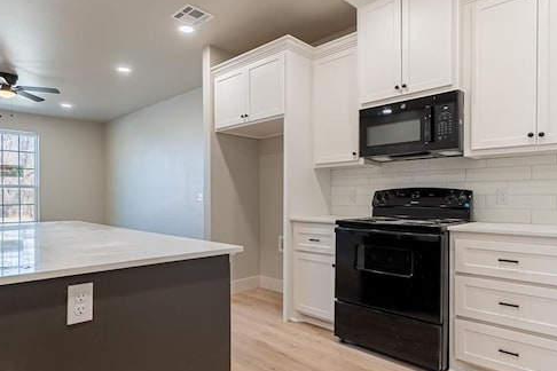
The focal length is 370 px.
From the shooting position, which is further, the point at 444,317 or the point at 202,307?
the point at 444,317

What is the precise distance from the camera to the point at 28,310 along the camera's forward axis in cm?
102

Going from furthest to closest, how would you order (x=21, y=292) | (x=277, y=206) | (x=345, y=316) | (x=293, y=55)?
(x=277, y=206) > (x=293, y=55) > (x=345, y=316) > (x=21, y=292)

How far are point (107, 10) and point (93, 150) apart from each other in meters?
4.92

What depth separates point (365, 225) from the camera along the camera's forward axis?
255cm

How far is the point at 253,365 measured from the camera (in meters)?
2.30

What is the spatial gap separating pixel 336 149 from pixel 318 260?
0.94 m

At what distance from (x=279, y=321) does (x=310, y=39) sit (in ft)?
8.91

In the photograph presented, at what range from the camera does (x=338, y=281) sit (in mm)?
2693

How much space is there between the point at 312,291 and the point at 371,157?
1.17 metres

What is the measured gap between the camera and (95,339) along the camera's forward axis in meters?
1.15

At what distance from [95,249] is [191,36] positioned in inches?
111

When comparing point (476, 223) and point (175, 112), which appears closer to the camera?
point (476, 223)

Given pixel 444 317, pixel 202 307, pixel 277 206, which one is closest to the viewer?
pixel 202 307

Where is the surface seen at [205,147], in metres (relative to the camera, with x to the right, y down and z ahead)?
(-0.76, -0.39, 3.84)

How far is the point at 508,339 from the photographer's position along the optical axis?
2.06 meters

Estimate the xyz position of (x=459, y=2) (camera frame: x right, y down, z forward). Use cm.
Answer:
(113, -115, 249)

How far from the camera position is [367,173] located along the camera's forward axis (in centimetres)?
326

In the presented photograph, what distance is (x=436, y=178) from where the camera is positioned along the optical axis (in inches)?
113

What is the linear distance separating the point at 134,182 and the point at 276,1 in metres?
4.58

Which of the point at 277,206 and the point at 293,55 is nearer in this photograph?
the point at 293,55

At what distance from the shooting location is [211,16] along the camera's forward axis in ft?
10.7

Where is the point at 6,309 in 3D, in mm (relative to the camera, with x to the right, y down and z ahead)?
(-764, 349, 987)
